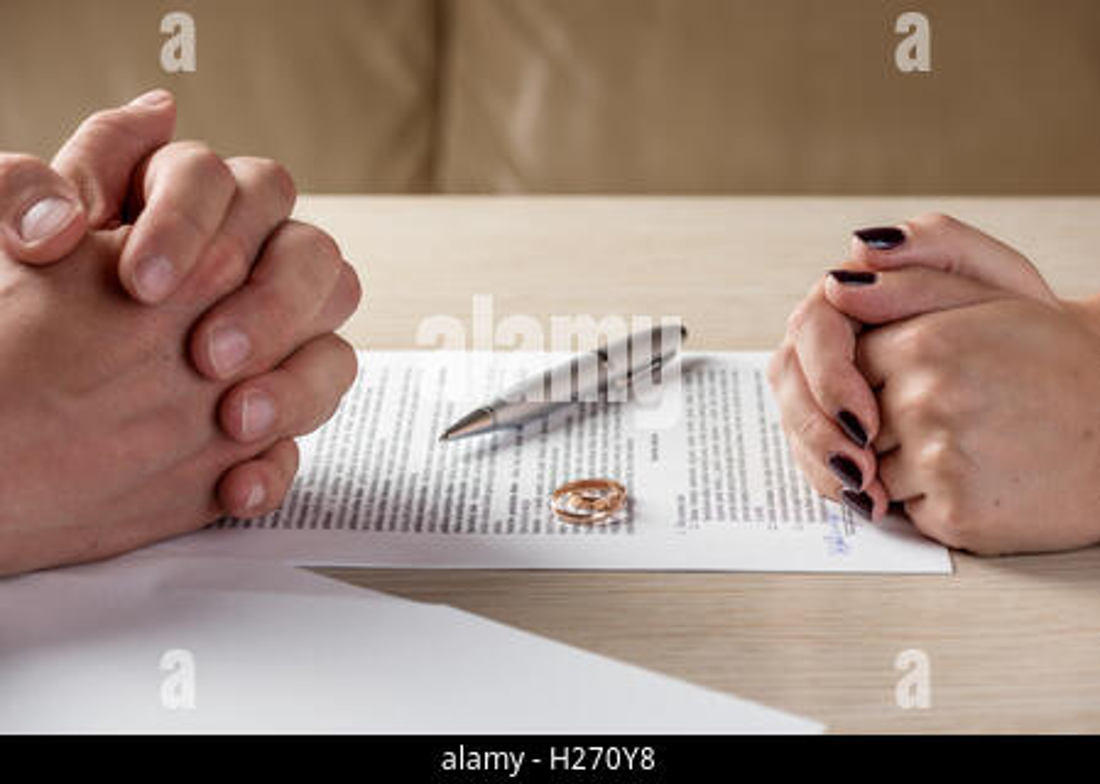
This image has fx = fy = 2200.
What's the 3D distance point x=670, y=405 to the white document seen at x=513, y=476, in cm?

Looks like 8.6 cm.

From the camera, how far is the silver ballpoint pen, in cm?

Depth: 87.0 cm.

Distance of the white document seen at x=513, y=476 from the lens, in cm?

Approximately 81.2 cm.

Order point x=670, y=405 and point x=777, y=559 by distance to the camera: which is closest?

I'd say point x=777, y=559.

the depth at the gold wedding ring seen at x=589, y=501, in cm?

That's 78.6 cm.

How much distance separates the camera from point x=817, y=211, in cm?

Its depth is about 109.3 cm.

Compute the depth of point x=785, y=287 in camera coordinates. Use cm.

Close to 98.4 cm.

Tell me how far it is between the gold wedding ring seen at x=589, y=501 and the silver ballpoint pen seen at x=576, y=380. Use cm.

9.5 cm

